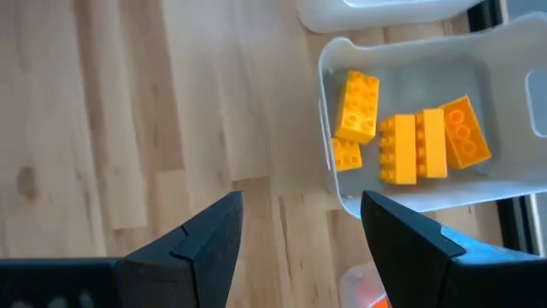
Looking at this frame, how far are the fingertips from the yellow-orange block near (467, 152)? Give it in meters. Looks like 0.238 m.
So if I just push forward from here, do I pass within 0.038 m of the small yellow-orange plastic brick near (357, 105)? nope
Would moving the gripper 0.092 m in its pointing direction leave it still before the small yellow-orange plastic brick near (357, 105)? yep
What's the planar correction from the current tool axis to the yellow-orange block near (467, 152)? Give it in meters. Go 0.175 m right and 0.037 m down.
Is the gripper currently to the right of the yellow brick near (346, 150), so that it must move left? nope
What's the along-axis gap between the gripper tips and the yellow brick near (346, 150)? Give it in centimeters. About 15.1 cm.
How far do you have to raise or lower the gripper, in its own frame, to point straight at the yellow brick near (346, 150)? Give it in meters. The gripper should go 0.032 m down.
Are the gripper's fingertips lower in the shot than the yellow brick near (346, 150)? Yep.
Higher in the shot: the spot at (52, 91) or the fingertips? The spot at (52, 91) is higher in the shot.
